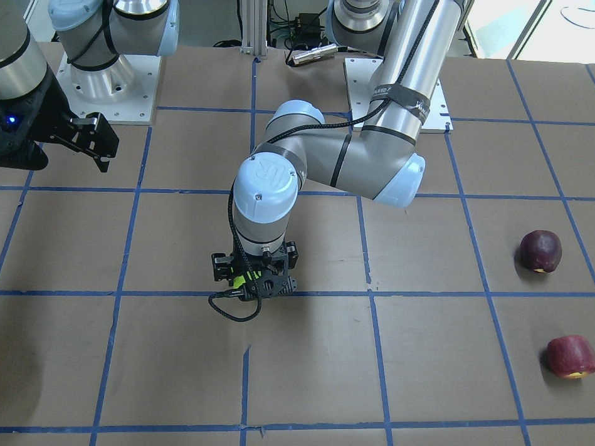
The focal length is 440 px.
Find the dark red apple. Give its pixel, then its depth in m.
(542, 252), 0.859 m
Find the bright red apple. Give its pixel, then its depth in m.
(569, 357), 0.755 m
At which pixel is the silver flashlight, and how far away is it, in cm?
(320, 51), 119.2 cm
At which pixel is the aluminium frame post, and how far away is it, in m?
(254, 35), 1.145 m
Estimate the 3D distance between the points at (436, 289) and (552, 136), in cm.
55.7
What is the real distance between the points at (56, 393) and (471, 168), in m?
0.979
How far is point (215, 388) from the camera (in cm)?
76.3
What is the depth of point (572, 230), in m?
0.956
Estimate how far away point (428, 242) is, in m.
0.935
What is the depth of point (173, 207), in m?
0.944
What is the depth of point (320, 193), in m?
0.981
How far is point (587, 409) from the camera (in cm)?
77.1
